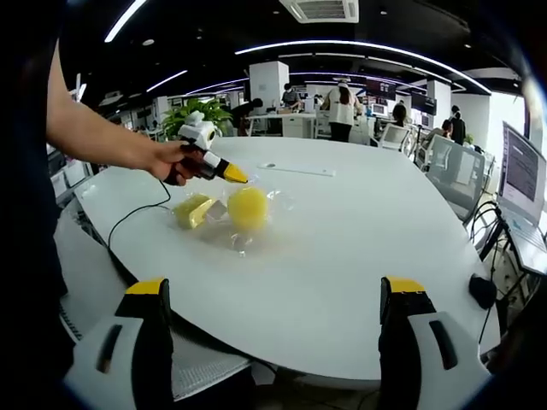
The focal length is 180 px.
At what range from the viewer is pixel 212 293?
0.788ft

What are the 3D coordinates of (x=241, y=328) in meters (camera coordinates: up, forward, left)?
(-0.168, 0.192, 0.044)

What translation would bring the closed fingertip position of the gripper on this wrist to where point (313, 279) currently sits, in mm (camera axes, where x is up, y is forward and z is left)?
(-67, 131, -48)

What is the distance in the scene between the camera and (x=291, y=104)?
3858 mm

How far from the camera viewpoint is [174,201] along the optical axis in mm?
498

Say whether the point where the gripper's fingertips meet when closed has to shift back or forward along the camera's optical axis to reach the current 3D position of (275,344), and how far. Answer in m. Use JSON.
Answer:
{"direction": "forward", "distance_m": 0.044}

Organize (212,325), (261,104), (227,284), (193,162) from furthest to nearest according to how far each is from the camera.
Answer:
1. (261,104)
2. (193,162)
3. (227,284)
4. (212,325)

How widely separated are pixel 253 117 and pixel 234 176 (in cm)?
346.8

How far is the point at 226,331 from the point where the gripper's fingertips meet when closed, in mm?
151

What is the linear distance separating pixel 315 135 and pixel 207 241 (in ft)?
10.679

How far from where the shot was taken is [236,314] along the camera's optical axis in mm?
210

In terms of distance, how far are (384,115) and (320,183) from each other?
10.241 feet

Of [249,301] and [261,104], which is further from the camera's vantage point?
[261,104]

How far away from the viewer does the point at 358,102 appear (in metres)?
2.193

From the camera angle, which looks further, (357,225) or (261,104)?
(261,104)

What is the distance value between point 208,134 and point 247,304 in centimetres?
33.7

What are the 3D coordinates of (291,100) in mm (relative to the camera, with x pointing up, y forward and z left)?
(2421, 3823, -381)

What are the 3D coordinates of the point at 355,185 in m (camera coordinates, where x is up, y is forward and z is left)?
(0.049, 0.523, -0.250)

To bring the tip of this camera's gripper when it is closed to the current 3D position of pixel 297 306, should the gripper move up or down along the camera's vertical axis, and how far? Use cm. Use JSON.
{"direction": "down", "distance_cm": 9.2}

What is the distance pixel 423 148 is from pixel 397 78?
463.2 centimetres

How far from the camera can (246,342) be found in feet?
0.573

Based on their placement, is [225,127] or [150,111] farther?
[150,111]

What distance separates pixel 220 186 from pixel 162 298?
1.665 feet

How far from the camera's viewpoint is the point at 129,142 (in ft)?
0.766

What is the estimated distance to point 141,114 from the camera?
4548 millimetres

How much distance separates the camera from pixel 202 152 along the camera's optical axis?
0.321 metres

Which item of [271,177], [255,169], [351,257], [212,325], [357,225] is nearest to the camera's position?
[212,325]
